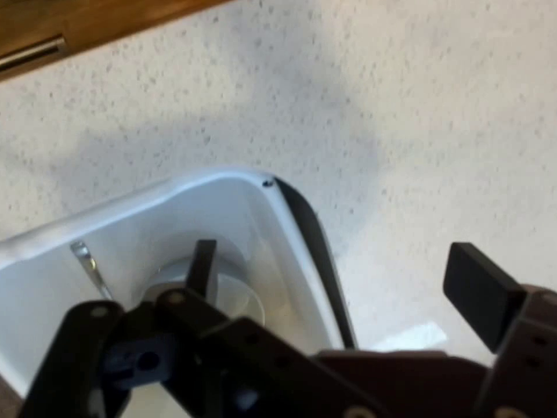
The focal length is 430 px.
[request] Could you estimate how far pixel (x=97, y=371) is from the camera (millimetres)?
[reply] Looks like 86 millimetres.
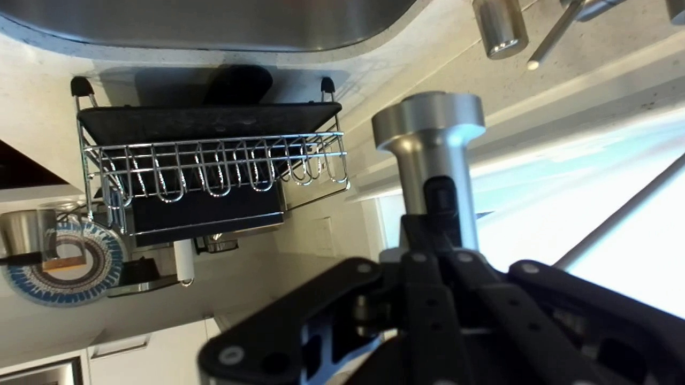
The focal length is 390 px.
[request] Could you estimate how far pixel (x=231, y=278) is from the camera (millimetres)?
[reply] Looks like 1662 millimetres.
